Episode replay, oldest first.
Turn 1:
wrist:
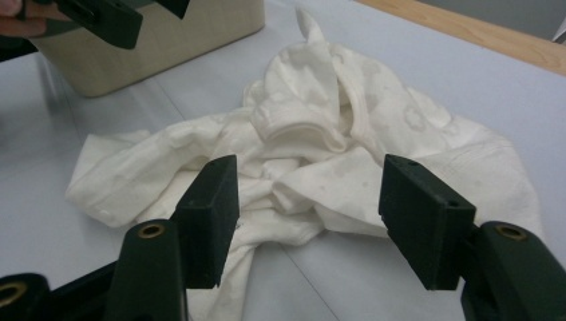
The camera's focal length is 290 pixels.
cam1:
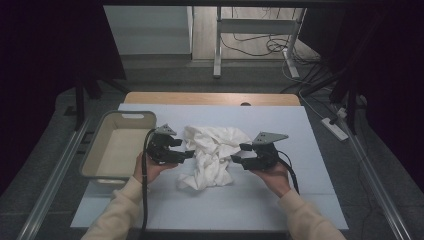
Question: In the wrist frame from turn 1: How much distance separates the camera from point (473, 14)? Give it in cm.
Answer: 141.4 cm

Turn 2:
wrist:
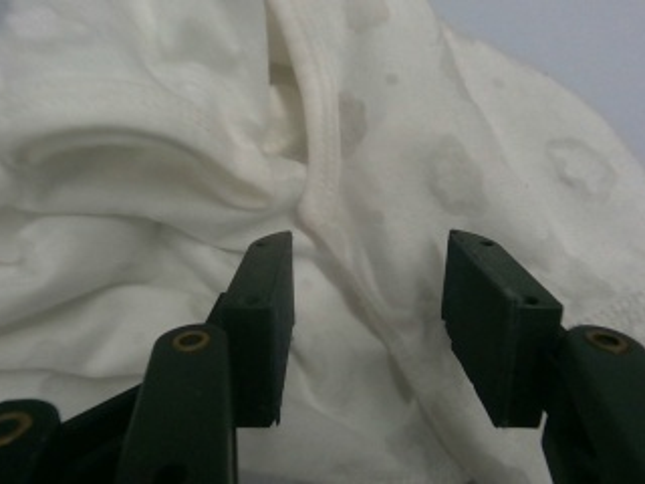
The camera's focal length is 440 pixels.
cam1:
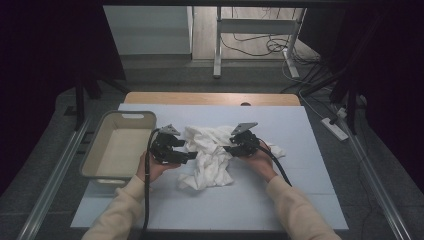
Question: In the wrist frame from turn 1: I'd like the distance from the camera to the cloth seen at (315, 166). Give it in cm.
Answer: 19.2 cm

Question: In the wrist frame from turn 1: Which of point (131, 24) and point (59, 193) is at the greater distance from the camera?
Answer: point (59, 193)

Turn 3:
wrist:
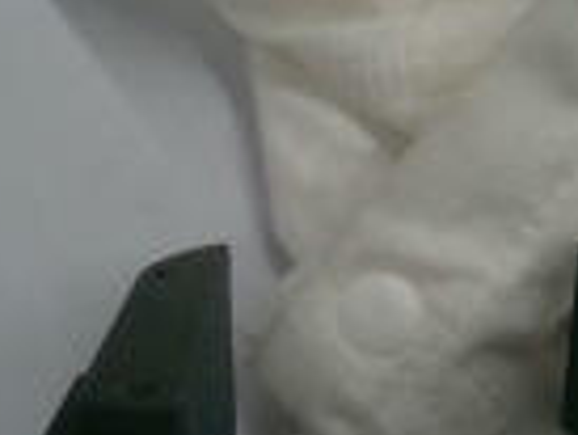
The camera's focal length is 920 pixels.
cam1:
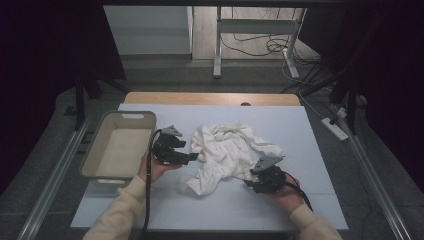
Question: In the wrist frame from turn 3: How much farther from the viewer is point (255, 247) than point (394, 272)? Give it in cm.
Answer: 2.6 cm

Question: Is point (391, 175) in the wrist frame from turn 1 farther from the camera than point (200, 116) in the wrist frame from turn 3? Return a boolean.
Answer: false

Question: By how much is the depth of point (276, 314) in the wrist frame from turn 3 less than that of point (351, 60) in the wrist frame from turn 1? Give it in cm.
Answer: 13.9 cm

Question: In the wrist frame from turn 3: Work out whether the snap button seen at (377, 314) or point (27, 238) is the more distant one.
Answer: point (27, 238)

